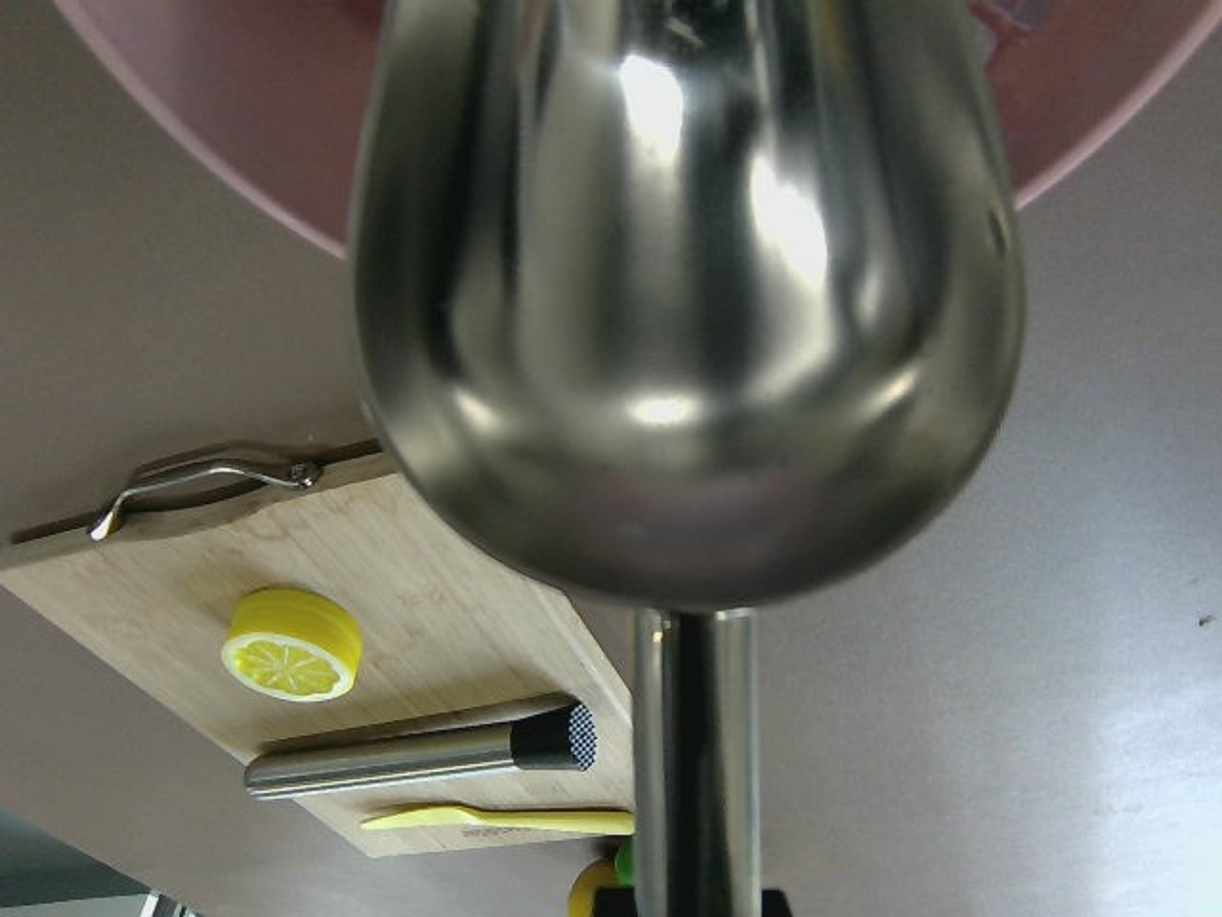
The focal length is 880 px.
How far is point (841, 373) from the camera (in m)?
0.11
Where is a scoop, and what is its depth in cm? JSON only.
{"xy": [690, 276], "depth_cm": 10.2}
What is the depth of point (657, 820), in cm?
11.1
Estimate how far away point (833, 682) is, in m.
0.45
